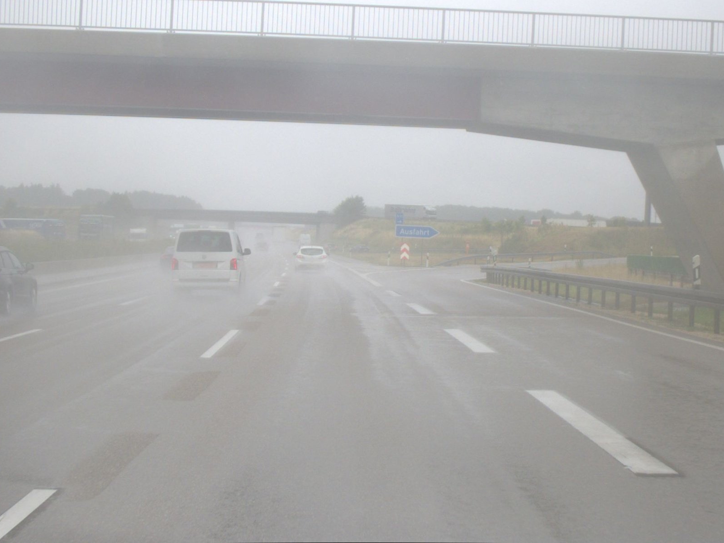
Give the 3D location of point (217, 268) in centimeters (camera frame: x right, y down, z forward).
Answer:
(-381, -8, 4083)

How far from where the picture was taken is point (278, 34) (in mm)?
42291

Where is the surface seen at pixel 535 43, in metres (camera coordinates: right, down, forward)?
(4.77, -6.21, 42.53)

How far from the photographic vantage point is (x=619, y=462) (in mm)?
11175

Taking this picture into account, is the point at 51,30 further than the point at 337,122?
No

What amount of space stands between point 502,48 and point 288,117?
760 centimetres

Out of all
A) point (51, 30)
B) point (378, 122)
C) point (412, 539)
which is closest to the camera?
point (412, 539)

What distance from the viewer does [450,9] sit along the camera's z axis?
4237cm

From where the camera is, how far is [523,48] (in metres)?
42.5

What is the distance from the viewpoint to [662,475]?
10638mm

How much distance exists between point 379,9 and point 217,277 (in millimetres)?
8481

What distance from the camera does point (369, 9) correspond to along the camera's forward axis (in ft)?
139

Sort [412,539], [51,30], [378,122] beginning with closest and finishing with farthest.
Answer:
1. [412,539]
2. [51,30]
3. [378,122]

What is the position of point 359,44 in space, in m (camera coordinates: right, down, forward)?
(-0.09, -6.16, 42.28)

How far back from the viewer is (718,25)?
42.5m

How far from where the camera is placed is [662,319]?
33.1 m

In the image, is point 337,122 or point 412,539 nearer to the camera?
point 412,539

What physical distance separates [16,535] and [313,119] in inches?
1534

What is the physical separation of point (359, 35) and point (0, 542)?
116ft

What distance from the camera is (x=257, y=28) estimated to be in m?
42.2

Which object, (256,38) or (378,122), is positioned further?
(378,122)

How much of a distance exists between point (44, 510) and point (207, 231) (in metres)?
31.7

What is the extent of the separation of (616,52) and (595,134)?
8.33 ft
